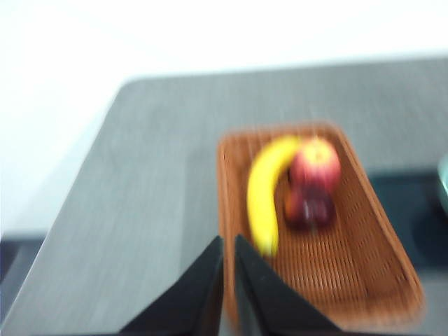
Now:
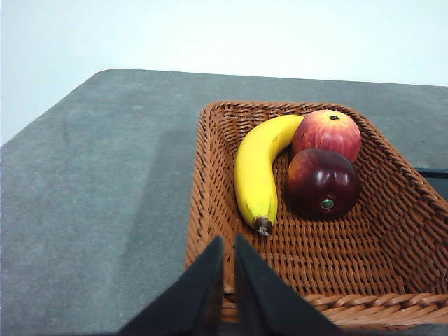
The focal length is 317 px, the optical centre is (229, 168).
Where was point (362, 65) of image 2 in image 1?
[360, 49]
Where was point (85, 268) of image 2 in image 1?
[158, 284]
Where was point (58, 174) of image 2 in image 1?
[120, 207]
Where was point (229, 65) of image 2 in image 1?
[236, 63]
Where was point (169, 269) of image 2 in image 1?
hidden
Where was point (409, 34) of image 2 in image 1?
[404, 17]
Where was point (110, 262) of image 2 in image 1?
[172, 278]
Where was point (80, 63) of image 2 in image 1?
[104, 76]
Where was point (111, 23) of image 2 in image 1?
[127, 40]
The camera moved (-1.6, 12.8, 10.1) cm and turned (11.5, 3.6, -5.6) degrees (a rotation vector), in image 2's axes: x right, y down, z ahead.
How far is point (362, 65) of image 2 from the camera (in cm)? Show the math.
Match in image 1: (360, 49)
Lens distortion: small
Corrected for the turn = (360, 49) rotated by (-11.5, -3.6, 5.6) degrees = (339, 130)
Disparity in y = 130 − 65 = 65 px
Pixels from centre = 130 − 168 = -38 px
Depth = (focal length × move down − pixels from centre × move ahead) ÷ disparity = (317 × 12.8 − (-38) × 10.1) ÷ 65 = (4057.6 − (-383.8)) ÷ 65 = 4441.4 ÷ 65 = 68.3 cm
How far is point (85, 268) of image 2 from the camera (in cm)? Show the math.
Match in image 1: (158, 284)
Lens distortion: small
Corrected for the turn = (158, 284) rotated by (-11.5, -3.6, 5.6) degrees = (113, 356)
Disparity in y = 356 − 268 = 88 px
Pixels from centre = 356 − 168 = 188 px
Depth = (focal length × move down − pixels from centre × move ahead) ÷ disparity = (317 × 12.8 − 188 × 10.1) ÷ 88 = (4057.6 − 1898.8) ÷ 88 = 2158.8 ÷ 88 = 24.5 cm
